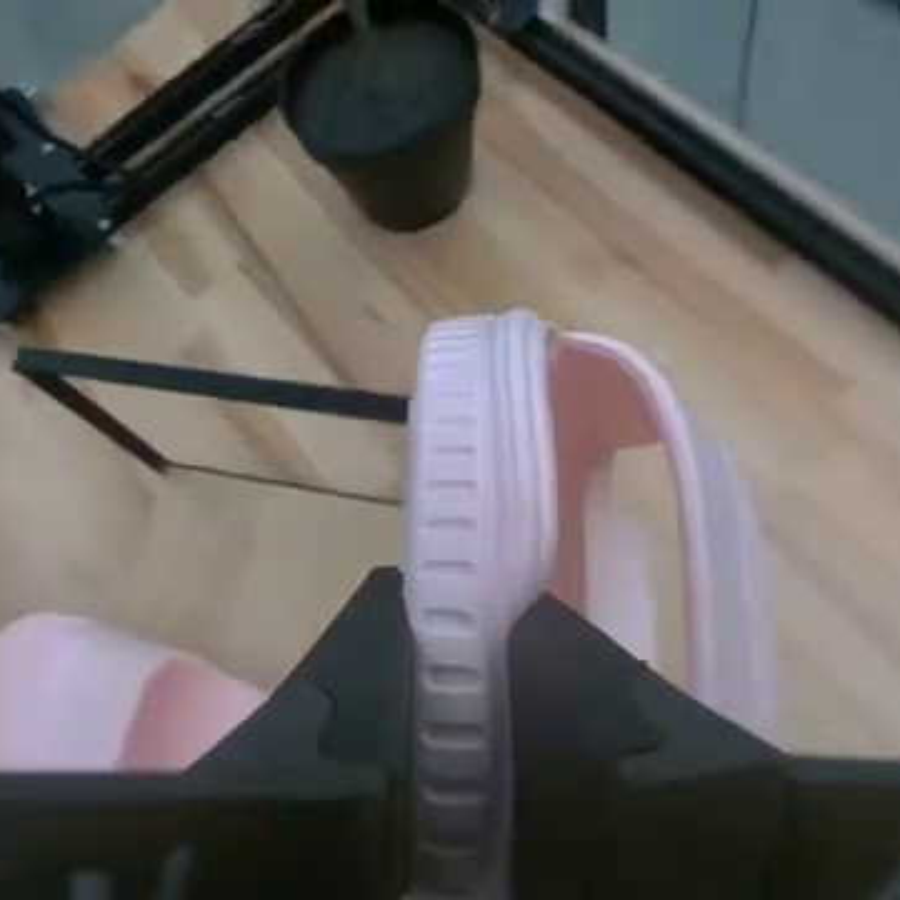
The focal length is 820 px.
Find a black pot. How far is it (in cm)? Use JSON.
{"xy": [378, 113], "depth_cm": 46.5}
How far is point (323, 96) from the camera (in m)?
0.49
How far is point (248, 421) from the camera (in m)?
0.52
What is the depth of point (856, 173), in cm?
140.6
